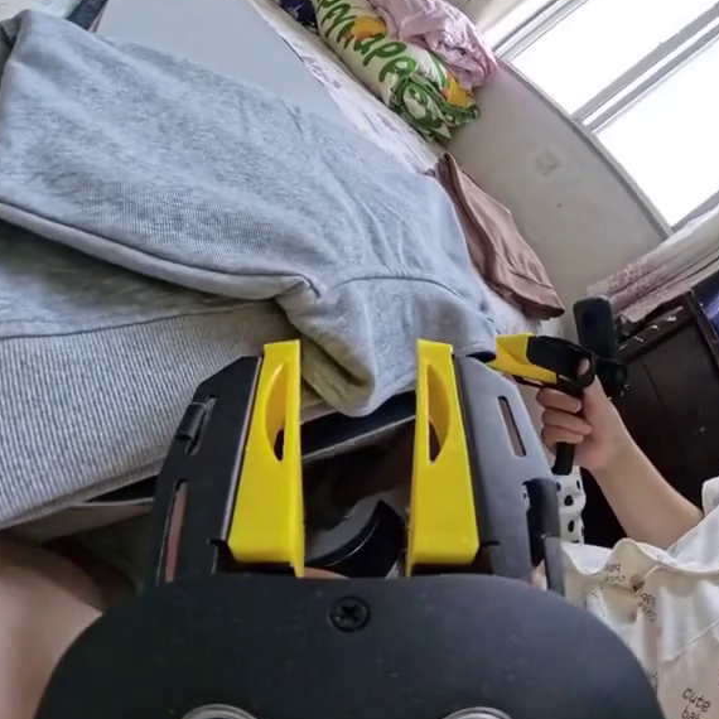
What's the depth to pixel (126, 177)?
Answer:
16.8 cm
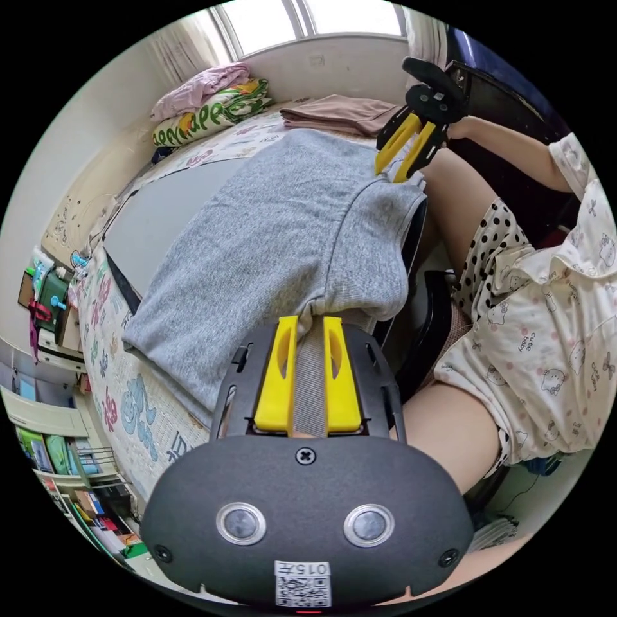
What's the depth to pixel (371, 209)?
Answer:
23.3 cm
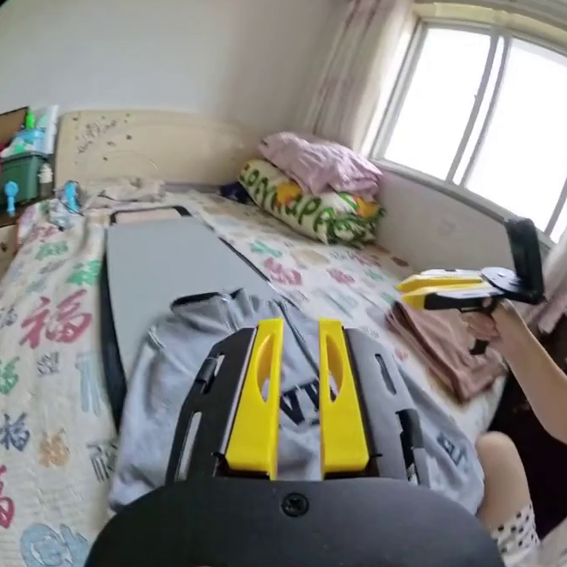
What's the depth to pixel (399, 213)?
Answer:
174.5 cm
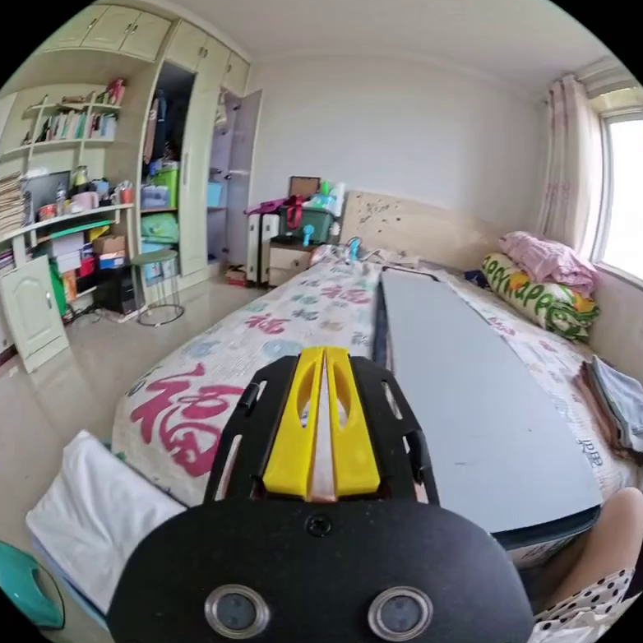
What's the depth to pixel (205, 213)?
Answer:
265.1 cm
